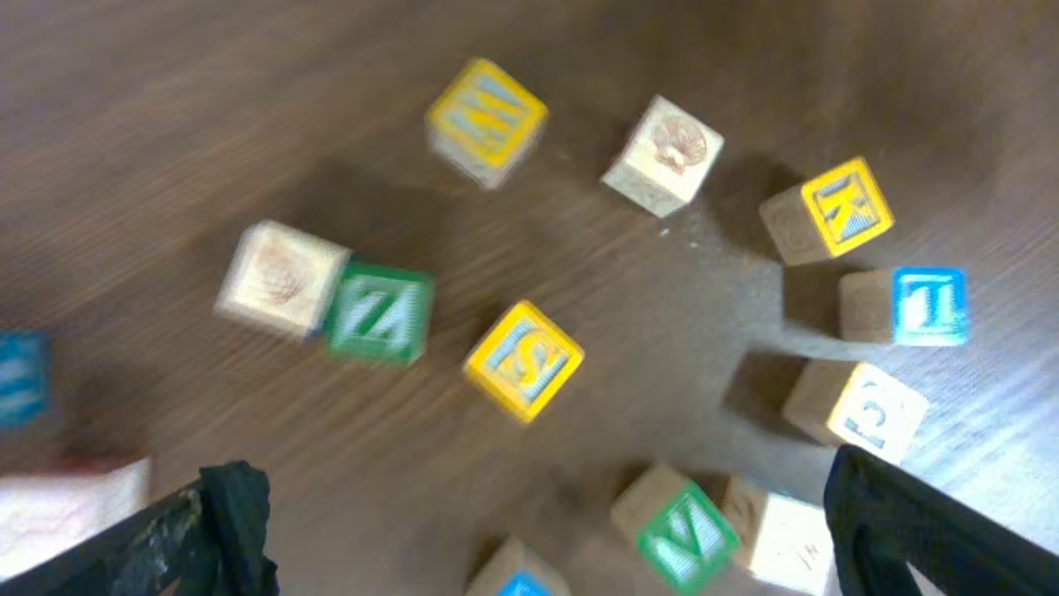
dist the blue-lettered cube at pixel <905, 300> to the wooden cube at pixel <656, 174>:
12 centimetres.
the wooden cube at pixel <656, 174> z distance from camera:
21 centimetres.
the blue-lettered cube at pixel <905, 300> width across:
3 centimetres.
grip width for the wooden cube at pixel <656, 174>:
3 centimetres.
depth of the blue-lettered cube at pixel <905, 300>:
22 centimetres.
